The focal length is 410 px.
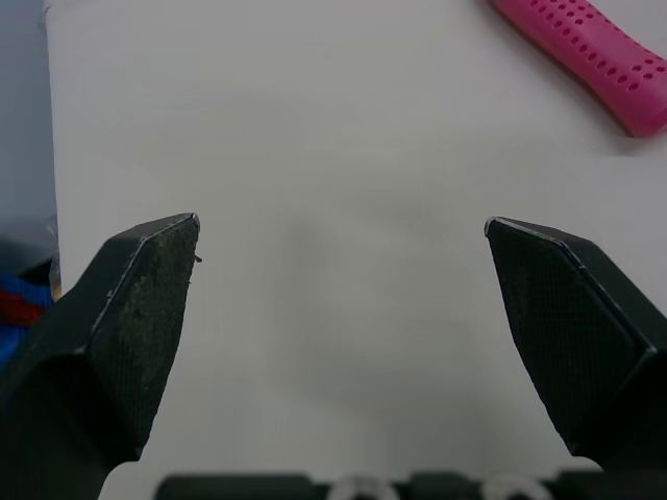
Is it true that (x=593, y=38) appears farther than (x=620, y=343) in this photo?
Yes

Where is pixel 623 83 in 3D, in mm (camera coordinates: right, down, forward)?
(105, -60, 147)

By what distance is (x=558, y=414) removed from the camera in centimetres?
7.1

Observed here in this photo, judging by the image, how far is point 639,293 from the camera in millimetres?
63

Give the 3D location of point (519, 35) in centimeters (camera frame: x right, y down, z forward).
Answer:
(8.3, -9.5, 18.1)

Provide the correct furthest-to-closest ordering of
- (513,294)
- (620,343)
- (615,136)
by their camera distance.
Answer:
(615,136), (513,294), (620,343)

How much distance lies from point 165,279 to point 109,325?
0.020m

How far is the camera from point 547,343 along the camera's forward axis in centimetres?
7.4

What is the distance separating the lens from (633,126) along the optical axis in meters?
0.143

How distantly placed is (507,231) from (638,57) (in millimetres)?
114

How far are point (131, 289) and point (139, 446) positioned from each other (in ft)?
0.085

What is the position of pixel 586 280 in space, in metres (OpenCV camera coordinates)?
(0.041, 0.005, 0.065)

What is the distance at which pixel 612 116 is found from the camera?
14.7 cm

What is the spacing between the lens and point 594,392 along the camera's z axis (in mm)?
63

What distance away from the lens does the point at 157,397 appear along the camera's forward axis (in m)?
0.072

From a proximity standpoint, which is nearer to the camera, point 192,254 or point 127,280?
point 127,280

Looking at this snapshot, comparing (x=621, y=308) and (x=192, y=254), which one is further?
(x=192, y=254)

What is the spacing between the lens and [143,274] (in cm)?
6.7

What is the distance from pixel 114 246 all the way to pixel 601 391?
0.081 metres

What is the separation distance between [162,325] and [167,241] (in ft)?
0.053

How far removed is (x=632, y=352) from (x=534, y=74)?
0.147 meters

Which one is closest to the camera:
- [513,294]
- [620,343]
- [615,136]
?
[620,343]

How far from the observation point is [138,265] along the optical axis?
2.59 inches
